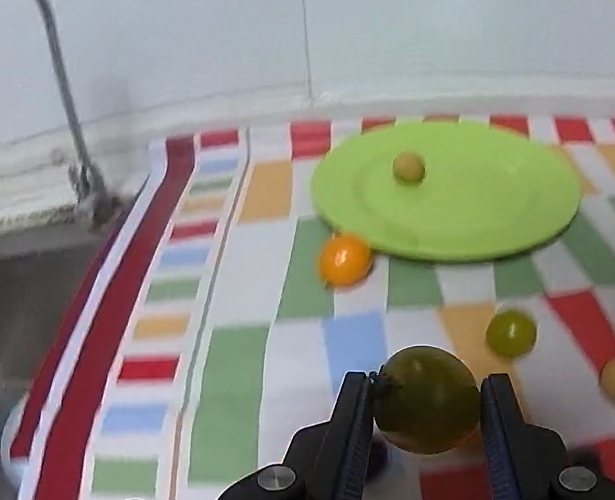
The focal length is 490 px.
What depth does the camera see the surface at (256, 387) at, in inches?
10.4 inches

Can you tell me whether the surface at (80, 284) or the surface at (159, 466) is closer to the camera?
the surface at (159, 466)

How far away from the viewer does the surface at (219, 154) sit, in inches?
19.7 inches

